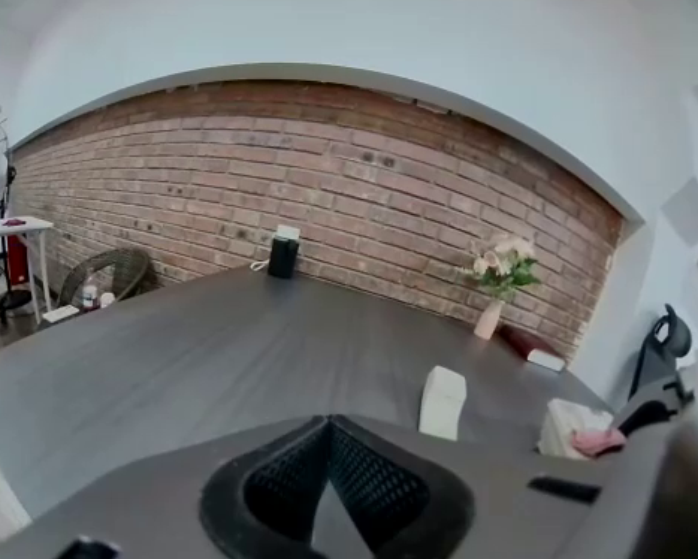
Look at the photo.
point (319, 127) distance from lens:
70 cm
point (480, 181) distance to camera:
70 cm
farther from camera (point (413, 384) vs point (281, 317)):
point (281, 317)
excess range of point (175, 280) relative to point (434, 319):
12 cm
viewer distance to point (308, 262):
79 cm
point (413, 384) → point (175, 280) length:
103 cm
